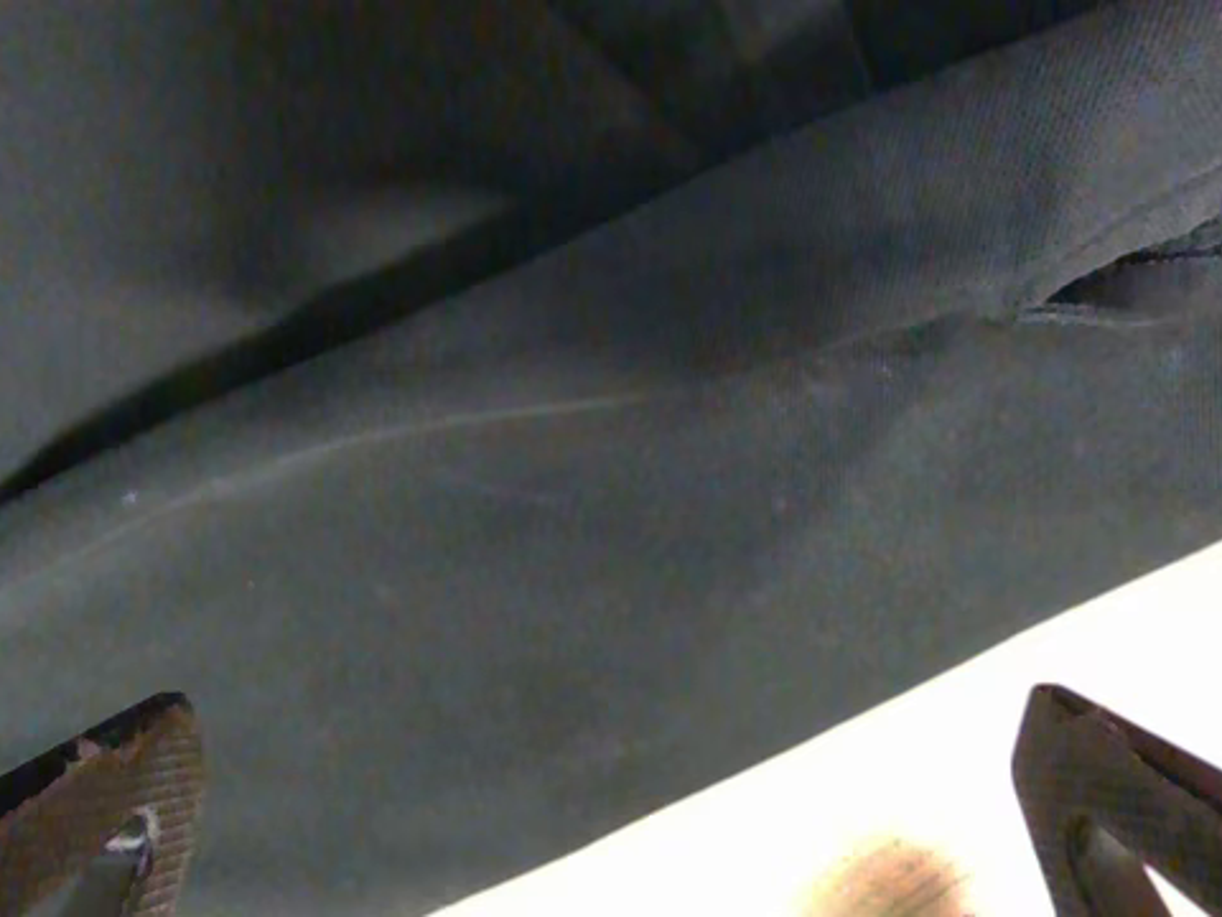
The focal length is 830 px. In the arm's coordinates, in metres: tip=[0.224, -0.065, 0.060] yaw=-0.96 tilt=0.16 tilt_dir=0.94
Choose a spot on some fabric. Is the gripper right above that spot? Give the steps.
Fabric: at (553, 548)
Spot straight below the gripper: (621, 527)
Gap right in the picture ≈ -0.013 m
Gap up in the picture ≈ -0.005 m
Picture right, in the arm's axes = (cos(yaw), sin(yaw)) = (cos(-0.96), sin(-0.96)) = (0.574, -0.819)
Picture up, in the arm's axes = (-sin(yaw), cos(yaw)) = (0.819, 0.574)
Move = gap right × picture right + gap up × picture up = -0.013 × (0.574, -0.819) + (-0.005) × (0.819, 0.574) = (-0.012, 0.008) m
New position = tip + move = (0.224, -0.065) + (-0.012, 0.008) = (0.212, -0.057) m
Distance to move = √((-0.012)² + 0.008²) = 0.014 m
Lined up (within 0.02 m)? 0.014 < 0.02, so yes
